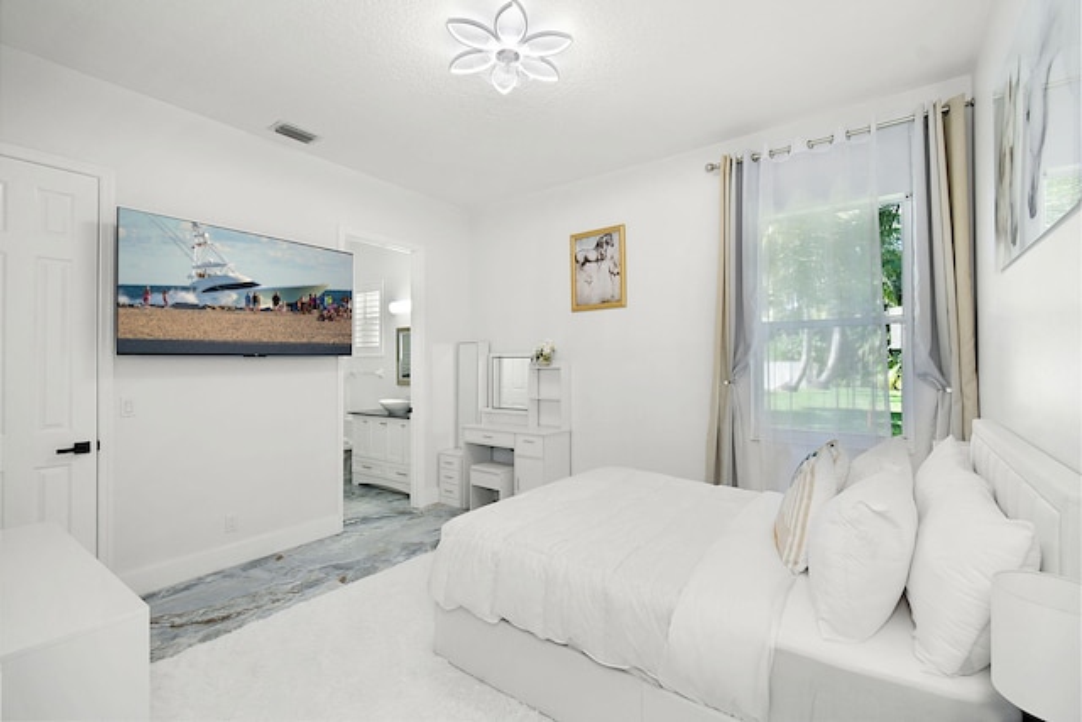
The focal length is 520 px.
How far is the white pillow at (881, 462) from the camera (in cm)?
201.2
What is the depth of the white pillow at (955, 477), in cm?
173.5
